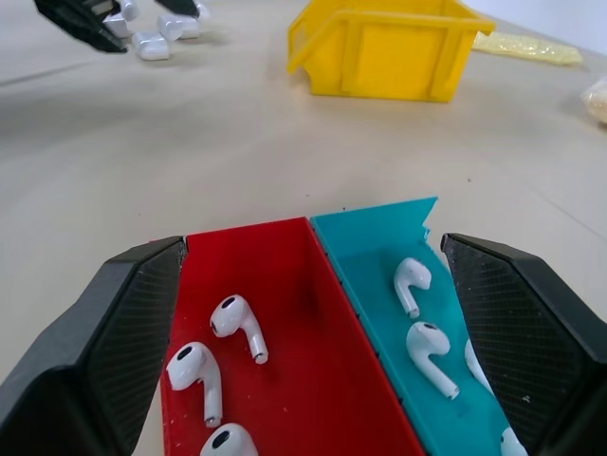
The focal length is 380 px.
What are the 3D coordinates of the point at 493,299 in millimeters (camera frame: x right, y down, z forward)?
(41, 15, 78)

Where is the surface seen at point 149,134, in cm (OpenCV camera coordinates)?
(-11.5, -7.2, 28.8)

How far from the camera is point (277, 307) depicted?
184 millimetres

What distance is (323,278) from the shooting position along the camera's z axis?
16.7 centimetres

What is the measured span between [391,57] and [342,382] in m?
0.29

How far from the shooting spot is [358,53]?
335 mm

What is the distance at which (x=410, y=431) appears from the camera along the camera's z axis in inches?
4.37

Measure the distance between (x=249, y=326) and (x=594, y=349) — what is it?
0.13m

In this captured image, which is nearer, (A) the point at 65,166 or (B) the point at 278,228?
(B) the point at 278,228

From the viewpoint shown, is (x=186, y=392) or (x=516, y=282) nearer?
(x=516, y=282)

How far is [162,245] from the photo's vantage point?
0.09 meters

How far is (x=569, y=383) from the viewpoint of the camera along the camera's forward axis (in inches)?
2.31

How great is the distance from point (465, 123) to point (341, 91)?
120 millimetres

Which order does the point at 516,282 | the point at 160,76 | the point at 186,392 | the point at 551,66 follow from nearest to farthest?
the point at 516,282 < the point at 186,392 < the point at 160,76 < the point at 551,66

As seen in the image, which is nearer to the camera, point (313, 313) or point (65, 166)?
point (313, 313)

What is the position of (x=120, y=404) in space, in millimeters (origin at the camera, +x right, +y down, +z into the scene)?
(-30, 30, 62)

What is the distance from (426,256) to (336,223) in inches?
2.45

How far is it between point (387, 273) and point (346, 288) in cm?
5.8

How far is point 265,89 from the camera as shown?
0.37 metres

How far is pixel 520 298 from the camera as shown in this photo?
70 mm

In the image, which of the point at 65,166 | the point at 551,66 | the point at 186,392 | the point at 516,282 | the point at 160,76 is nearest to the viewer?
the point at 516,282

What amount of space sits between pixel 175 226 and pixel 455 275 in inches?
6.54

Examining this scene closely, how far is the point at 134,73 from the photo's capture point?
372 mm
